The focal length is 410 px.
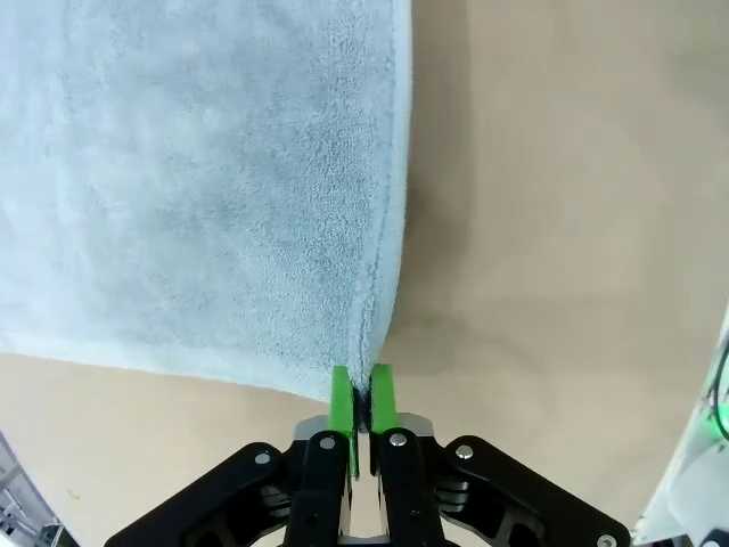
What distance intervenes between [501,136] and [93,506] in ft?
1.509

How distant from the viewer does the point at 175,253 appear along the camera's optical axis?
17.7cm

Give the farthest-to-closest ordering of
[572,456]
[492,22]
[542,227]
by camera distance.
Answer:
[572,456] → [542,227] → [492,22]

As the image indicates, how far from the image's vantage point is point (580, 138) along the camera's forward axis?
131 millimetres

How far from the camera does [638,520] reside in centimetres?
19.6

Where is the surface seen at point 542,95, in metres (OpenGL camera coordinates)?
(0.064, 0.066, -0.128)

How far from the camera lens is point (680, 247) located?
0.448ft

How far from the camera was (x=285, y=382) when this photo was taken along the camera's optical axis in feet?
0.633

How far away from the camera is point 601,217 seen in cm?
14.0

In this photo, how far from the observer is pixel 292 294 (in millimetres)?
173

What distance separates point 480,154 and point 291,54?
0.079 m

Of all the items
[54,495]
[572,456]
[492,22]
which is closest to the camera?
[492,22]

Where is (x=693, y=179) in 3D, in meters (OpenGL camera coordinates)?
(0.134, 0.041, -0.125)

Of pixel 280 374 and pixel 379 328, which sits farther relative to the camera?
pixel 280 374

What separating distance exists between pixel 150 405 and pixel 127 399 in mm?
20

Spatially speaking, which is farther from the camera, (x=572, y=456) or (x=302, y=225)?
(x=572, y=456)

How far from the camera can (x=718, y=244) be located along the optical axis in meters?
0.132

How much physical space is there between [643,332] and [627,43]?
12.1cm

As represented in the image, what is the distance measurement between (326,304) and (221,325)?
2.19 inches

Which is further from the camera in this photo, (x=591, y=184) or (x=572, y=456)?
(x=572, y=456)

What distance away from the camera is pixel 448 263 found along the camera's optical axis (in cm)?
15.8

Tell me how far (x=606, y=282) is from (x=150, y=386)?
0.241 metres

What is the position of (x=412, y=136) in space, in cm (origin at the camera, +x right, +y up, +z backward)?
(1.8, 5.2, -14.2)
